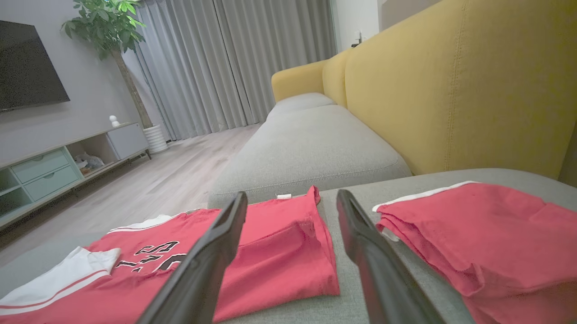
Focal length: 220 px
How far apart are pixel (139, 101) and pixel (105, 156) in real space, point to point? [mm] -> Roughly 992 mm
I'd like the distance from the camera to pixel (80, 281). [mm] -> Roughly 268 mm
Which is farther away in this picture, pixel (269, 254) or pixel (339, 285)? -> Pixel (269, 254)
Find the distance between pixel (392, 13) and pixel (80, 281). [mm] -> Roughly 1744 mm
